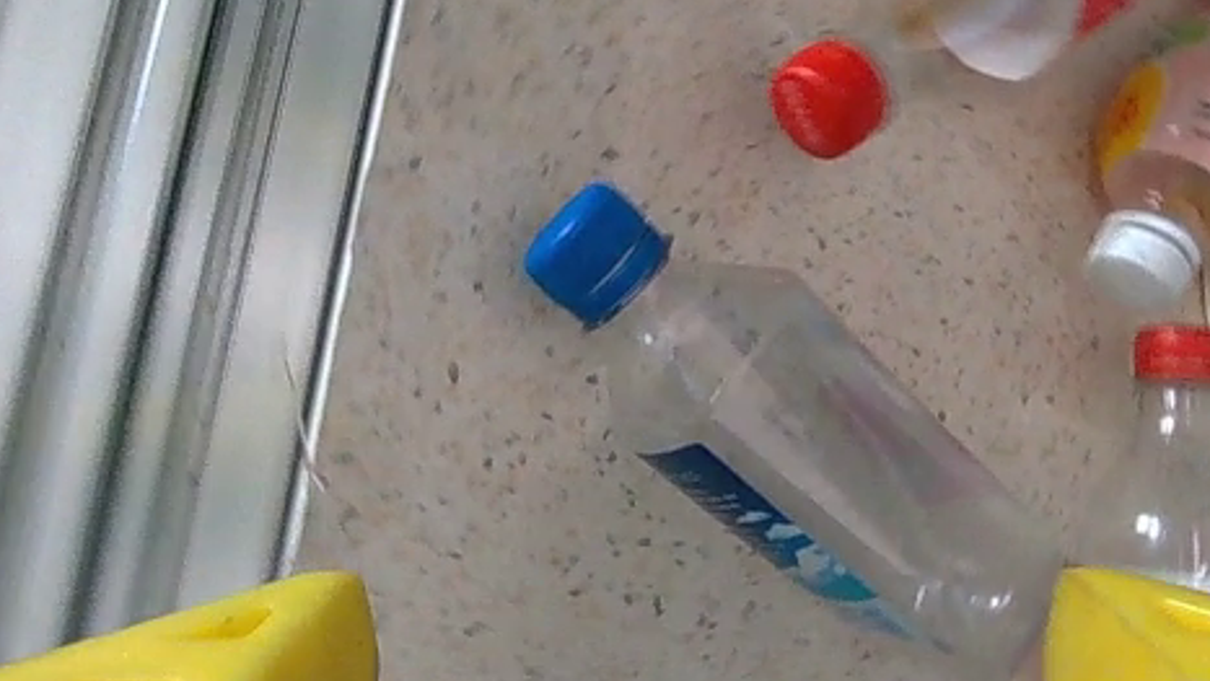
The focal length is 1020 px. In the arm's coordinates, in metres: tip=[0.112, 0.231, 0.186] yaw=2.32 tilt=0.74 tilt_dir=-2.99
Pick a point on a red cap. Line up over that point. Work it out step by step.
Red cap: pixel (830, 97)
Spot straight below the gripper: (380, 475)
Error right in the picture ≈ 0.103 m
Error up in the picture ≈ 0.096 m
Picture right, in the arm's axes = (cos(yaw), sin(yaw)) = (cos(2.32), sin(2.32)) = (-0.681, 0.732)
Picture up, in the arm's axes = (-sin(yaw), cos(yaw)) = (-0.732, -0.681)
Move = error right × picture right + error up × picture up = 0.103 × (-0.681, 0.732) + 0.096 × (-0.732, -0.681) = (-0.140, 0.010) m
Goal = tip + move = (0.112, 0.231) + (-0.140, 0.010) = (-0.028, 0.241) m
Length of the move = √((-0.140)² + 0.010²) = 0.140 m
Lined up already (within 0.02 m)? 0.140 ≥ 0.02, so no
